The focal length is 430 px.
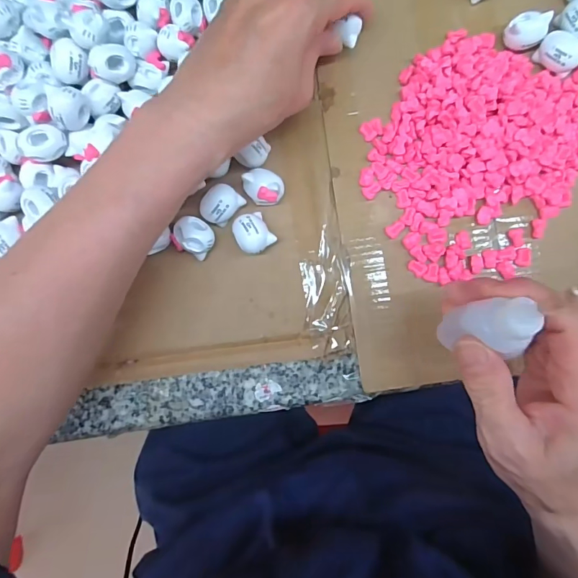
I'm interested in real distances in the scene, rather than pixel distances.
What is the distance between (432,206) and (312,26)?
0.124 meters

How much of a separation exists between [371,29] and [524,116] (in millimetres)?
114

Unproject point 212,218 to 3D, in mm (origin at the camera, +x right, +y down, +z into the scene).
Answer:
(-47, -44, 270)

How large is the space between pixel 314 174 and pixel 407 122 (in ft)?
0.221

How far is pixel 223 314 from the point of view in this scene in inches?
11.26

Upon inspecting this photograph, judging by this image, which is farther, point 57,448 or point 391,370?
point 57,448

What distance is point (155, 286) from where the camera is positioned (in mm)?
284

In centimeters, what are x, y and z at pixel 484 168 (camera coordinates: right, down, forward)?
(12.1, -7.5, 25.7)

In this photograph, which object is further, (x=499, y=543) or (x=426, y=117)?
(x=499, y=543)

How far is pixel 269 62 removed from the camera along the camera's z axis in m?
0.208

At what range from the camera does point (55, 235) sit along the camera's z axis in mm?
206

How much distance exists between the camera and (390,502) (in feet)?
1.138

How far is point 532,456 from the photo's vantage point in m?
0.195

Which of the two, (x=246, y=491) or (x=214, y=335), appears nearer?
(x=214, y=335)

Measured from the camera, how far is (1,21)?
27.0 centimetres

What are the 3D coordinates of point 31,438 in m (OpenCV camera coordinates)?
(-0.127, 0.074, 0.224)

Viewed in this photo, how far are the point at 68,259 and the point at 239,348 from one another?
0.121m

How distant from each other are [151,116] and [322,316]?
0.151 metres

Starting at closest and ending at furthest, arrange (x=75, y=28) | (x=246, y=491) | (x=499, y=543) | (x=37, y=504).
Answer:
(x=75, y=28), (x=499, y=543), (x=246, y=491), (x=37, y=504)

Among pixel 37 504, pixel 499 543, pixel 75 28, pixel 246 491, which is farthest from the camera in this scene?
pixel 37 504

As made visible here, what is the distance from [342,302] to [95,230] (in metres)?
0.148

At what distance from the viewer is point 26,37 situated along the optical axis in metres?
0.278

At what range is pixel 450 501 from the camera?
33.1cm
